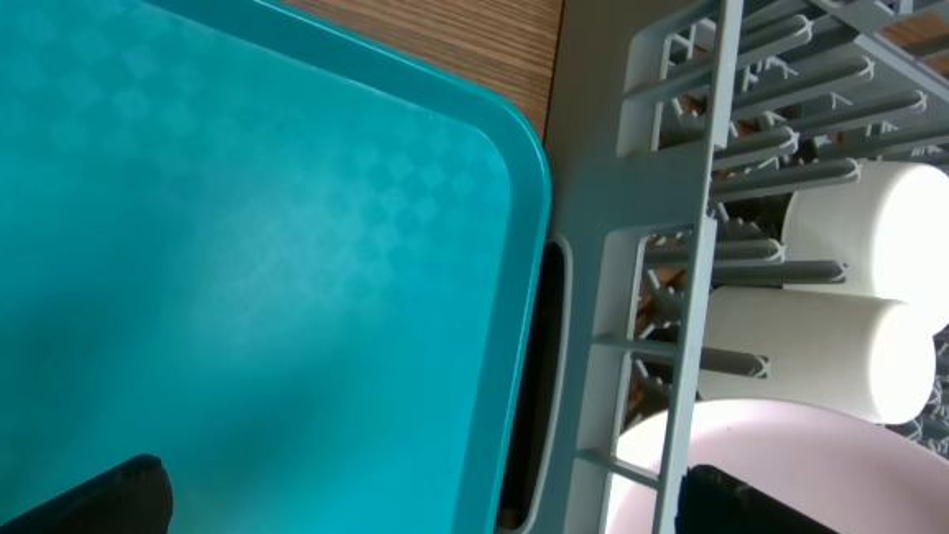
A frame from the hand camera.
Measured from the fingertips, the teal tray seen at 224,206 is 17.5 centimetres away.
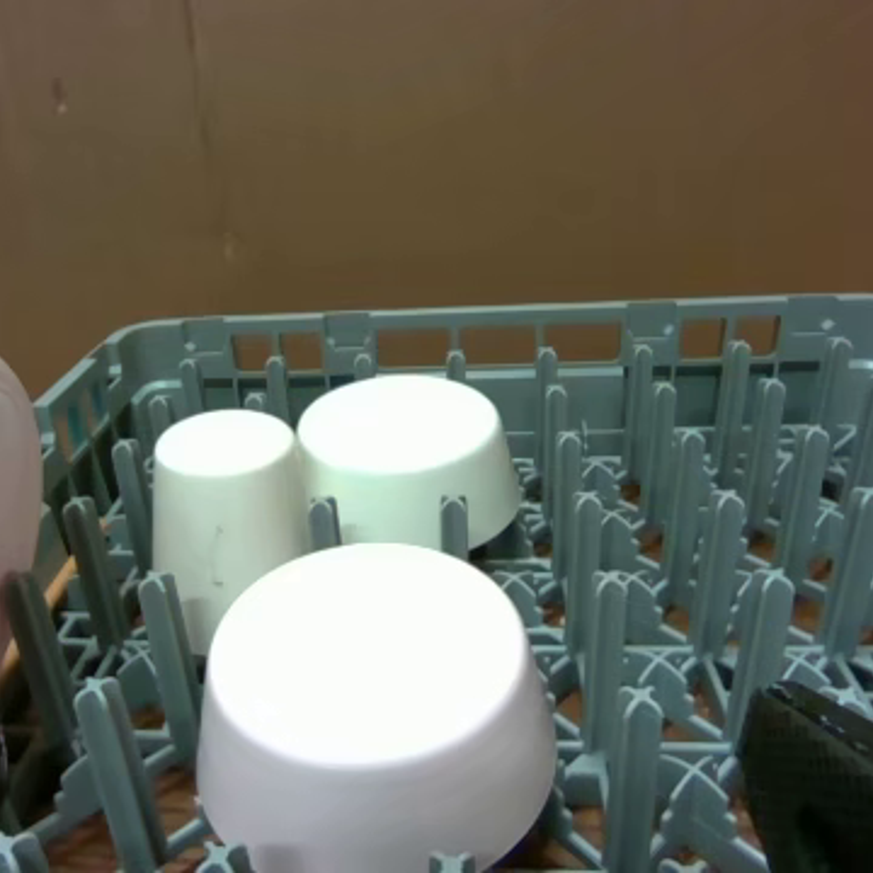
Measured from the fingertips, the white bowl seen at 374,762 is 11.6 centimetres away.
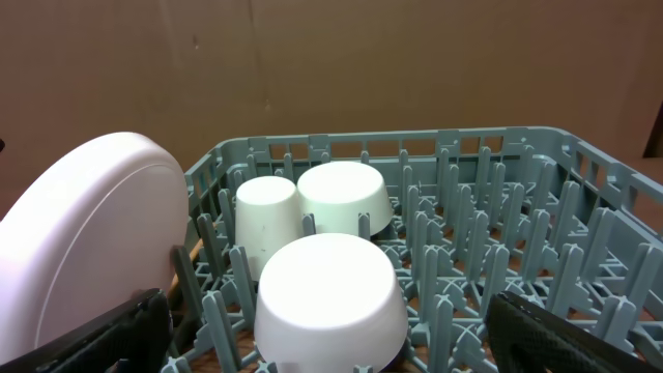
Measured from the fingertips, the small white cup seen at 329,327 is 11.7 centimetres away.
